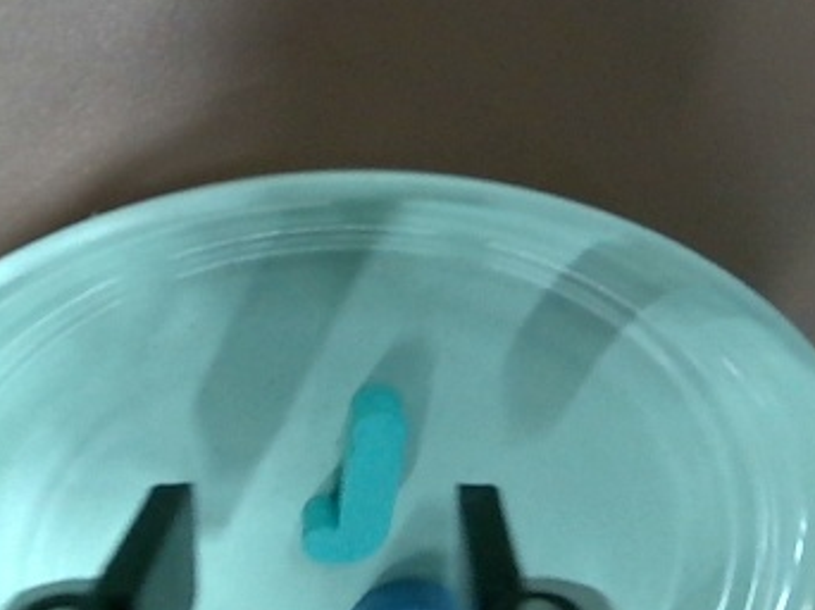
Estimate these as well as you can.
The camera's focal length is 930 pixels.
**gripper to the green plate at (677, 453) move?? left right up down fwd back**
6.4 cm right; 1.4 cm up; 0.3 cm forward

